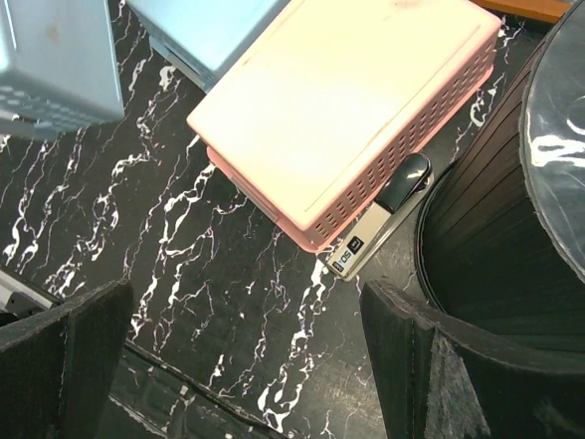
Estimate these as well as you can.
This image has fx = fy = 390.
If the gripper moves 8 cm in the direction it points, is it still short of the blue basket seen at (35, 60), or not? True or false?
True.

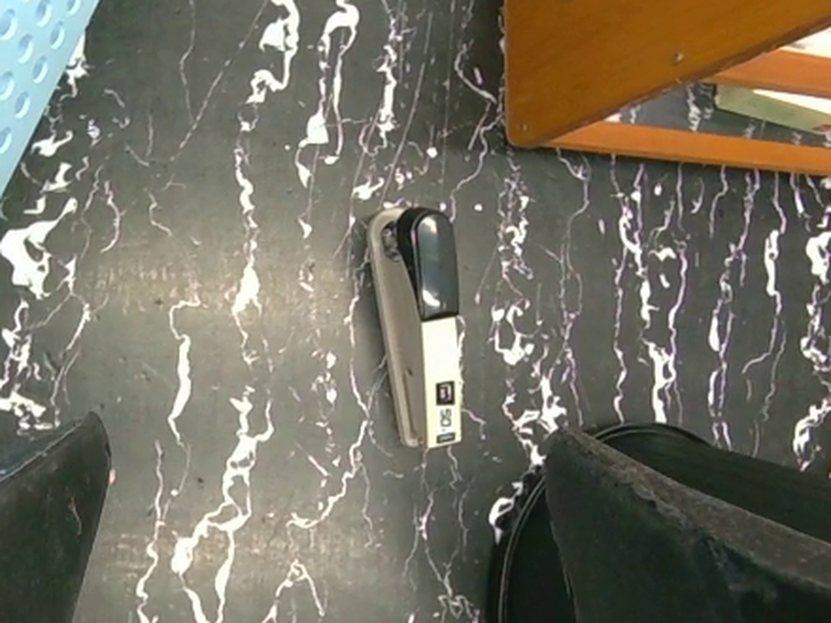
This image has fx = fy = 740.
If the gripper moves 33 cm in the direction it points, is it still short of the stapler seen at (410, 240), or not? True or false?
False.

